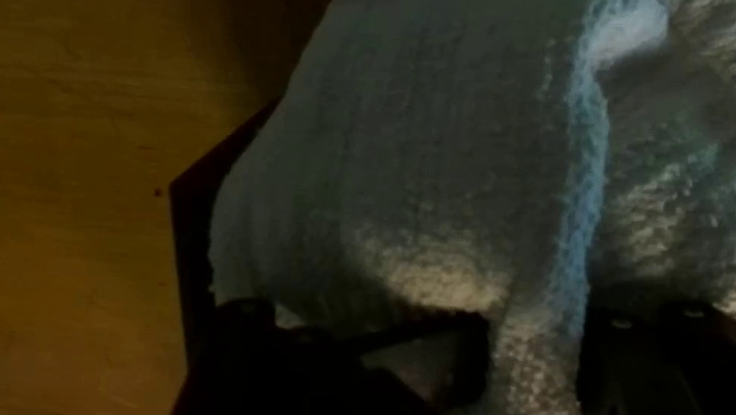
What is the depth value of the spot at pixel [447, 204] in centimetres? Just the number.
11.8
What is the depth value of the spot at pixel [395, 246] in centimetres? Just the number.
12.0
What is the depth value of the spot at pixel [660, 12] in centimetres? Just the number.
12.9
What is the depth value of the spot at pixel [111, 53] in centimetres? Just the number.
26.5
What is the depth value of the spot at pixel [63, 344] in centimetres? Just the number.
34.0
